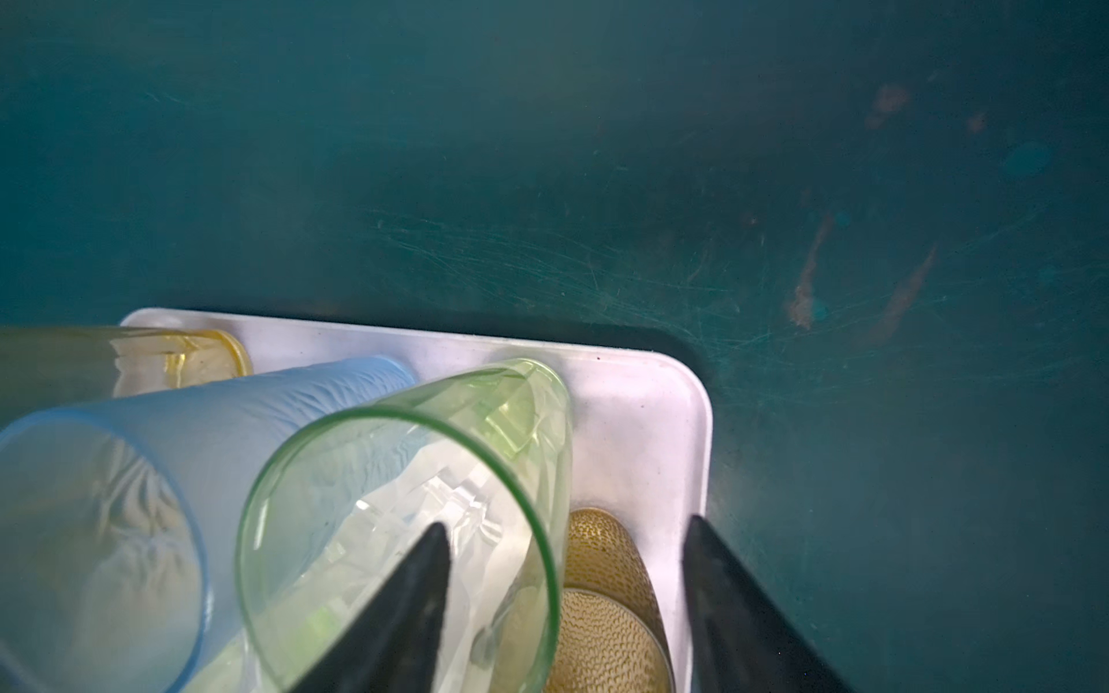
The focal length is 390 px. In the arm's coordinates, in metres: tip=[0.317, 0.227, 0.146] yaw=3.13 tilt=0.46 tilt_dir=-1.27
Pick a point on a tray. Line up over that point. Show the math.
Tray: pixel (641, 398)
Where the gripper would land: (588, 405)
Offset right in the picture ≈ 0.030 m
Offset up in the picture ≈ 0.005 m
Picture right, in the arm's axes = (cos(yaw), sin(yaw)) = (cos(3.13), sin(3.13)) = (-1.000, 0.012)
Picture up, in the arm's axes = (-sin(yaw), cos(yaw)) = (-0.012, -1.000)
Move = offset right × picture right + offset up × picture up = 0.030 × (-1.000, 0.012) + 0.005 × (-0.012, -1.000) = (-0.030, -0.005) m
New position = tip + move = (0.317, 0.227) + (-0.030, -0.005) = (0.287, 0.222) m
Length of the move = √((-0.030)² + (-0.005)²) = 0.030 m
Lined up already (within 0.02 m)? 0.030 ≥ 0.02, so no
